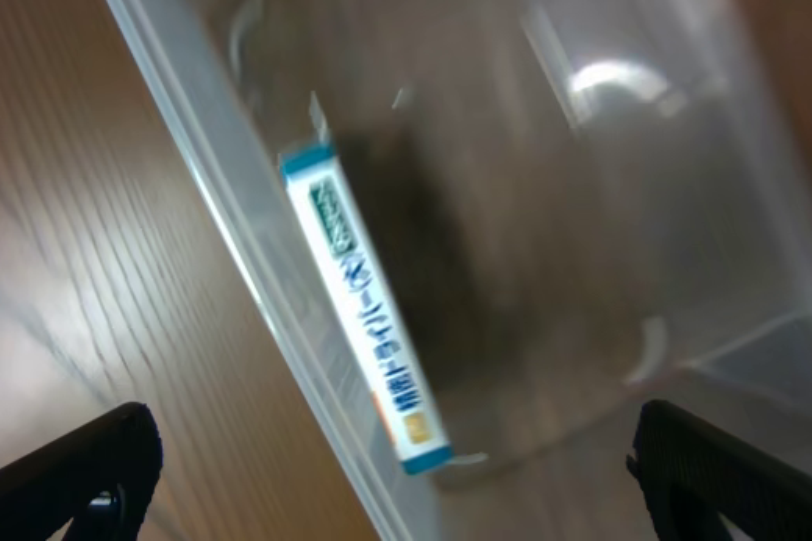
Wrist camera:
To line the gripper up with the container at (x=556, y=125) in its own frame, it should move 3.5 inches right and 0.9 inches up.
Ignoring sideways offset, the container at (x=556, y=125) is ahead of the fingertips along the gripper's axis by 8.1 inches.
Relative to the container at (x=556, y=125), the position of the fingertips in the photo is lower.
